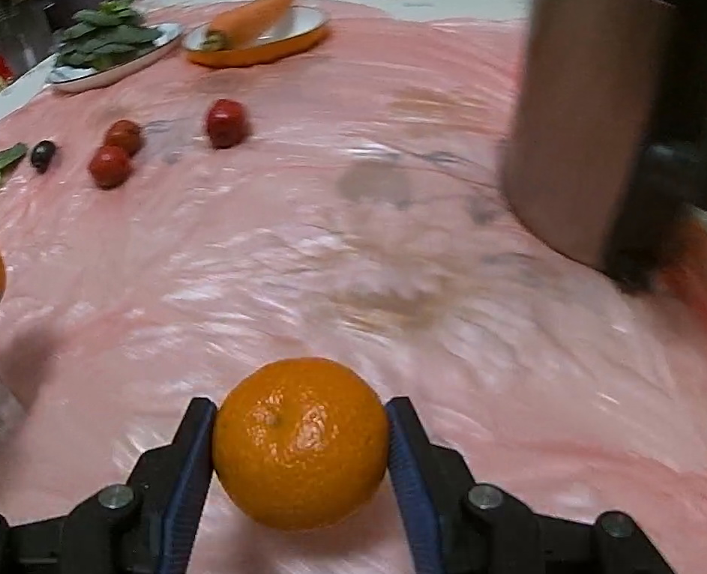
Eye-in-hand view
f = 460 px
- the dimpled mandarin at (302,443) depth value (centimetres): 9.8
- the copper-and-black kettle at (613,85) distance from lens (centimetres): 17.8
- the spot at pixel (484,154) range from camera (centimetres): 30.9
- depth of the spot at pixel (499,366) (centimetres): 18.7
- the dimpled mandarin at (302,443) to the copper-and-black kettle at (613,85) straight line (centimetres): 20.3
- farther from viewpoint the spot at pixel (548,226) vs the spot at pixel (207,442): spot at pixel (548,226)
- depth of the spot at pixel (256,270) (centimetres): 22.7
